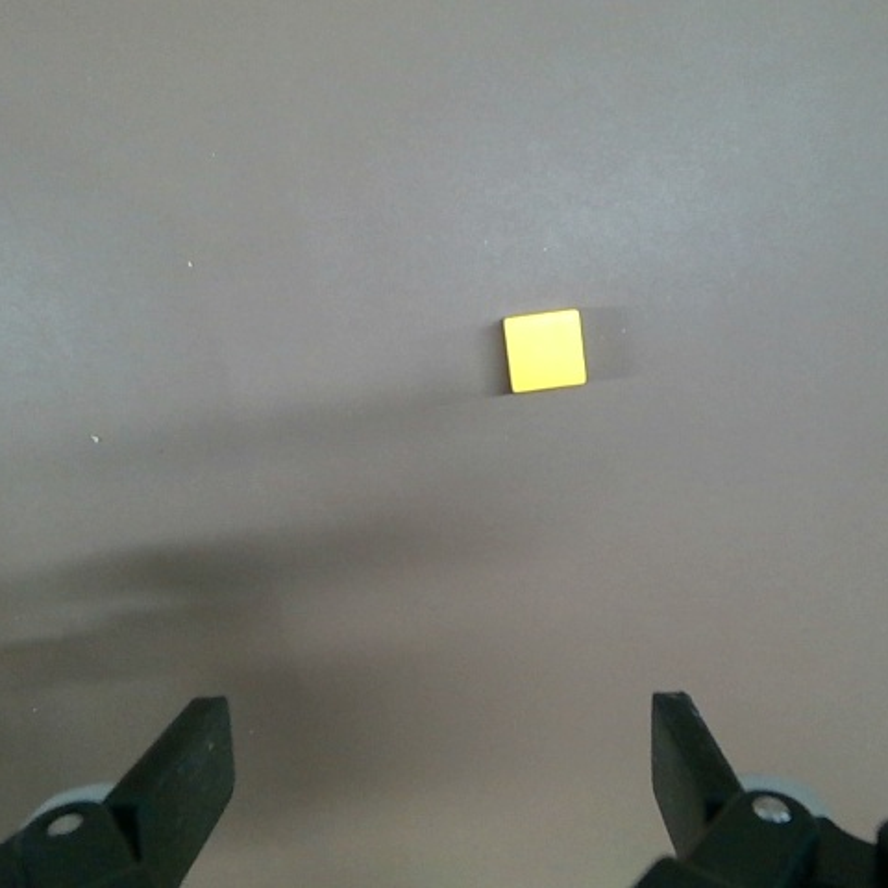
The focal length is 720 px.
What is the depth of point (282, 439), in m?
0.54
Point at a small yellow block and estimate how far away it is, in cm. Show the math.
Pixel: (544, 343)
Edges: (507, 356), (584, 346)
Size in pixels = sqrt((584 - 507)^2 + (356 - 346)^2) = 78 px
Real size ≈ 5.5 cm
Distance = focal length * real size / size in pixels = 720 * 5.5 / 78 = 50.8 cm
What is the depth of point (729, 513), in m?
0.55
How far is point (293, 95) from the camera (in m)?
0.49
